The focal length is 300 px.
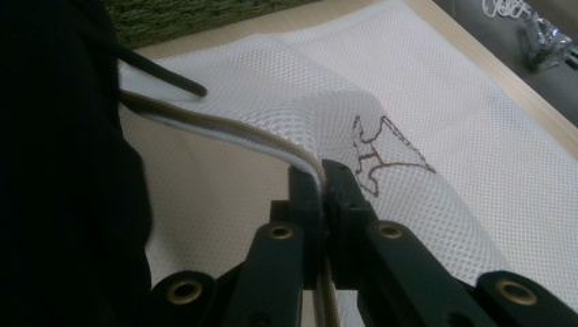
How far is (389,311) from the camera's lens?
59 millimetres

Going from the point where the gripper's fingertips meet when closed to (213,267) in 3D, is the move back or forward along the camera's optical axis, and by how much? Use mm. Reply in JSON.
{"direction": "forward", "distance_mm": 79}

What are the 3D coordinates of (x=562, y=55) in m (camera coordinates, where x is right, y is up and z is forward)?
(1.682, 0.670, 1.805)

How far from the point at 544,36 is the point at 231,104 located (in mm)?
2365

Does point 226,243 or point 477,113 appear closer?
point 226,243

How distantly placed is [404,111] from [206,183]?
7.94 inches

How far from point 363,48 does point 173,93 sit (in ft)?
0.677

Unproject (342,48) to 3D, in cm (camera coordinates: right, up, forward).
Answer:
(5.9, 12.4, 31.4)

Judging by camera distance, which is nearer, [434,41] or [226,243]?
[226,243]

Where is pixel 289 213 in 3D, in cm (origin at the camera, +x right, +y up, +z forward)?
(0.1, -1.4, 8.2)

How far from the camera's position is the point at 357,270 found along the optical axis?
0.258 ft

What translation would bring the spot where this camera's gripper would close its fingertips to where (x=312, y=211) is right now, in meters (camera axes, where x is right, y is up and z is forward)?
(-0.002, -0.005, -0.032)

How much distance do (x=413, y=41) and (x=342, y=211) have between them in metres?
0.333

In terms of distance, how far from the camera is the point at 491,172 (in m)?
0.279

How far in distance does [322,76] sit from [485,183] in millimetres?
180

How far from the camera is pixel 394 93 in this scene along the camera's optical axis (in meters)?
0.300

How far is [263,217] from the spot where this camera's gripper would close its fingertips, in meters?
0.106

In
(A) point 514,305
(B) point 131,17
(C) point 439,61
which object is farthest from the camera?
(C) point 439,61

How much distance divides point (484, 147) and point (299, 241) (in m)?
0.297

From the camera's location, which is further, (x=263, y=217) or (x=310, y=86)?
(x=310, y=86)

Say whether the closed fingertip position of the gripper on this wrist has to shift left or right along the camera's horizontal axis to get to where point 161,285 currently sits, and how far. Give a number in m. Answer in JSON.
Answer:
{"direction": "left", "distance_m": 0.034}

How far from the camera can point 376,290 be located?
6.4 centimetres

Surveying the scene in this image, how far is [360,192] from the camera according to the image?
87 mm

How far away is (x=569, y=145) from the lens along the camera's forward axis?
31.6 centimetres

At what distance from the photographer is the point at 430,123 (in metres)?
0.292

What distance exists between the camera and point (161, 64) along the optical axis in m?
0.255

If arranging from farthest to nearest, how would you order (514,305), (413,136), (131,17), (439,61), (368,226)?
1. (439,61)
2. (413,136)
3. (131,17)
4. (368,226)
5. (514,305)
